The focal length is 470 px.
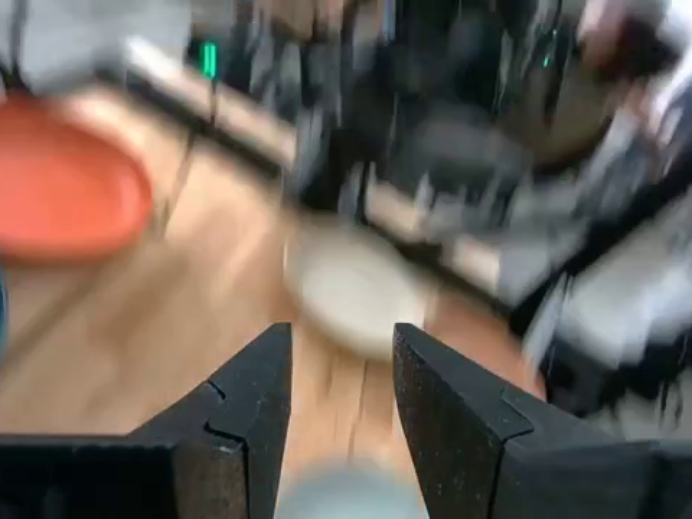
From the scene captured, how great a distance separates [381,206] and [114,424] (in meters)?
0.561

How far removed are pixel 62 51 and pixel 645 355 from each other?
273.7 centimetres

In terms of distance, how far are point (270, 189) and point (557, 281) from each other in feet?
1.458

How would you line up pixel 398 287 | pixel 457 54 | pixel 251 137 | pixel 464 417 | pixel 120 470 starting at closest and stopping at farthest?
pixel 120 470 < pixel 464 417 < pixel 457 54 < pixel 398 287 < pixel 251 137

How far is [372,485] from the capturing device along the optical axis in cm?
43.1

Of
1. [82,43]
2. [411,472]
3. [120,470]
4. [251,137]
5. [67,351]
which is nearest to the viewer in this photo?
[120,470]

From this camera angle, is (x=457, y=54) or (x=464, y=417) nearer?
(x=464, y=417)

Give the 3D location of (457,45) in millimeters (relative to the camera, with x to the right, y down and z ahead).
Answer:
(73, -141, 315)

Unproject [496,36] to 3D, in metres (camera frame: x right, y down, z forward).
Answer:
(0.097, -0.145, 0.313)

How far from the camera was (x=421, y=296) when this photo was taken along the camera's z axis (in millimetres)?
709

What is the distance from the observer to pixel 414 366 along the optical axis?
8.9cm

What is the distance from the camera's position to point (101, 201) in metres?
0.413

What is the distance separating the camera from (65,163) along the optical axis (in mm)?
421

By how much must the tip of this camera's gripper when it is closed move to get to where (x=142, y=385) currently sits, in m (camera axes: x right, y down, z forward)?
(-0.174, 0.087, 0.272)

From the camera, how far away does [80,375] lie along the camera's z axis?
35.8 centimetres

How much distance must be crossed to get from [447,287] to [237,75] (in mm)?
1664

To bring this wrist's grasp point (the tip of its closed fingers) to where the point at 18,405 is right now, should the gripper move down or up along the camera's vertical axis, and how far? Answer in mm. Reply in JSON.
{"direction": "down", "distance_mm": 87}

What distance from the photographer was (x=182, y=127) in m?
0.677

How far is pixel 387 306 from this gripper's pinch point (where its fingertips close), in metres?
0.511

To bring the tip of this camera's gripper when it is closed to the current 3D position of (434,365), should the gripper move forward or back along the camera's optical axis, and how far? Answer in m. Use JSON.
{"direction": "back", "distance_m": 0.027}

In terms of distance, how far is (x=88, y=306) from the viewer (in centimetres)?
40.5

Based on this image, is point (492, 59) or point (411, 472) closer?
point (492, 59)

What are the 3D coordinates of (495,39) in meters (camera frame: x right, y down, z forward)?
(0.096, -0.143, 0.313)

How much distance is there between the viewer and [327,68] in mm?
352

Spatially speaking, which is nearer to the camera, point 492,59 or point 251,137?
point 492,59

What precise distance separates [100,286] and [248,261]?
181mm

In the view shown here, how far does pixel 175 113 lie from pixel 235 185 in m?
0.149
